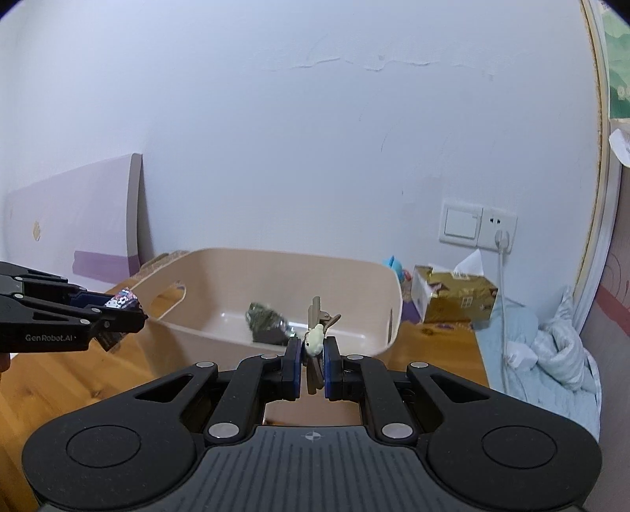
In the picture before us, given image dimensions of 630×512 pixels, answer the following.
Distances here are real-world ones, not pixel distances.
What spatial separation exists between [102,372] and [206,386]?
37.5 cm

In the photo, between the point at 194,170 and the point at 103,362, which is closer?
the point at 103,362

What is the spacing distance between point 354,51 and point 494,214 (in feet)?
1.442

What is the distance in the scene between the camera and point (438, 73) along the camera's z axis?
0.437m

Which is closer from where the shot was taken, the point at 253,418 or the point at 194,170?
the point at 253,418

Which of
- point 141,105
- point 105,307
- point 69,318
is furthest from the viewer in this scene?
point 141,105

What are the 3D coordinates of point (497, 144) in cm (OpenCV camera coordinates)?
(36.7, -26.6, 46.1)

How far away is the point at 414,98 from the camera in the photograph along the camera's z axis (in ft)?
1.555

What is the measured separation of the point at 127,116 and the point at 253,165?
0.472m

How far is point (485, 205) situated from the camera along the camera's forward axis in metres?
0.518

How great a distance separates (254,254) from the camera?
41.7cm

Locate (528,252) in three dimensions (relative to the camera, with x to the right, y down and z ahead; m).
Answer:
(0.475, -0.055, 0.523)

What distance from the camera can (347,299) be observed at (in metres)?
0.405

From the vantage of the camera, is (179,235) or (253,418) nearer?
(253,418)

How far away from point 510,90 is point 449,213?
0.308m

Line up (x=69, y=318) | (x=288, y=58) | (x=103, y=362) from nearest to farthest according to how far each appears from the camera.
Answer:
(x=69, y=318) < (x=103, y=362) < (x=288, y=58)

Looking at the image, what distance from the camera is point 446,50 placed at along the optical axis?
407mm

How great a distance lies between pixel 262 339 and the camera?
1.187ft

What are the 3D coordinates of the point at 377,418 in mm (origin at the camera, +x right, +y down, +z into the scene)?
(15, 33, 62)

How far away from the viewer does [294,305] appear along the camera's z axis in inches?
17.01

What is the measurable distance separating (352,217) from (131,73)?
2.560ft

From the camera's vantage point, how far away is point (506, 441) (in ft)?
0.151

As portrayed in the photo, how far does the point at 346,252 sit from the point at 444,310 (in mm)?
270
